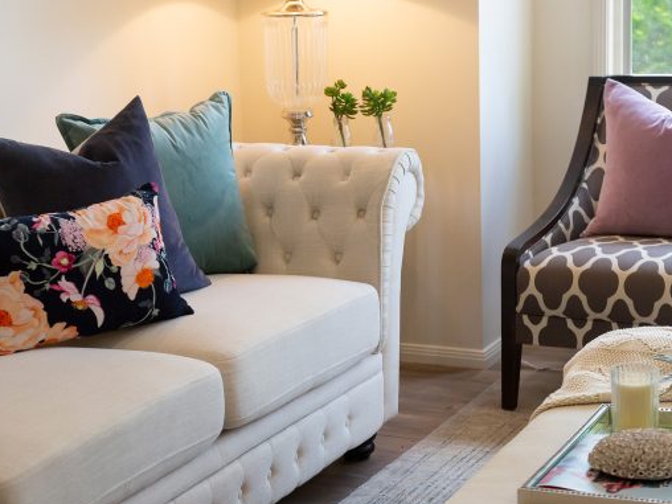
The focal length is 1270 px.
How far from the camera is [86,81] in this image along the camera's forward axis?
3705mm

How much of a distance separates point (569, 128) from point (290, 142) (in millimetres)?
996

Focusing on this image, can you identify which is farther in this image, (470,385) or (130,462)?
(470,385)

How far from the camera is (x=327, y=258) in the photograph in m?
3.39

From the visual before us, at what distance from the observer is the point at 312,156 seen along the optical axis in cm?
348

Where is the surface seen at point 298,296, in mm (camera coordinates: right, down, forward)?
(-91, 108, 3065)

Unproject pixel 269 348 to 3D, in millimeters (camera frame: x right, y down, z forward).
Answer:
(-144, 208, 2751)

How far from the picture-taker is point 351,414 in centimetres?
318

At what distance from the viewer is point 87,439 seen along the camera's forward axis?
2181 mm

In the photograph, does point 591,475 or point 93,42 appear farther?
point 93,42

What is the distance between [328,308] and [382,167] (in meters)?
0.52

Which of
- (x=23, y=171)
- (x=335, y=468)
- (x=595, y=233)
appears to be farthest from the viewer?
(x=595, y=233)

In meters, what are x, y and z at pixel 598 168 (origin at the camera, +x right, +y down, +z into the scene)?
(0.84, -0.27, 4.07)

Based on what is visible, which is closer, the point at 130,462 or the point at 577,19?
the point at 130,462

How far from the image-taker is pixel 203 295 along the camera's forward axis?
10.1ft

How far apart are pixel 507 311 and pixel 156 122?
1129 mm

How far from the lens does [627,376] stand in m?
2.11

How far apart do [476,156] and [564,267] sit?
70cm

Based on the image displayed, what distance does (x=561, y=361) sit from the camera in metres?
4.24

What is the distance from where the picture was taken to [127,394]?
2362mm

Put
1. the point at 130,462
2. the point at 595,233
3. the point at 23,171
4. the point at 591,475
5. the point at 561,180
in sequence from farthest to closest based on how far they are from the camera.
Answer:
the point at 561,180, the point at 595,233, the point at 23,171, the point at 130,462, the point at 591,475

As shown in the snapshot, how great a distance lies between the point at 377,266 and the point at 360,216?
5.8 inches

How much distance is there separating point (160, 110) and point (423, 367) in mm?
1215
